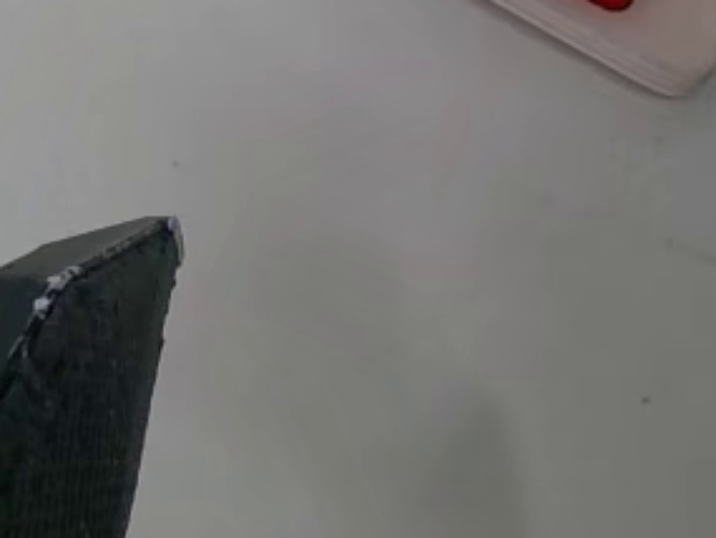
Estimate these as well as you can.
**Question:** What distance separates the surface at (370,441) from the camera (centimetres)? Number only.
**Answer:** 14.3

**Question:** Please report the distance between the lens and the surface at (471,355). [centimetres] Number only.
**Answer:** 14.9

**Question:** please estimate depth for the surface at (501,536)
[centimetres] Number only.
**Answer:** 14.0

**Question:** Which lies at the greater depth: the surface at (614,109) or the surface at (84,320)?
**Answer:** surface at (614,109)

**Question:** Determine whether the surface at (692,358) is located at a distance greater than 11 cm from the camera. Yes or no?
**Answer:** yes

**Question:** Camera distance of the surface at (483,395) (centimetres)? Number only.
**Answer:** 14.7

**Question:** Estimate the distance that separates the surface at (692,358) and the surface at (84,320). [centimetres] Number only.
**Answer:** 10.2

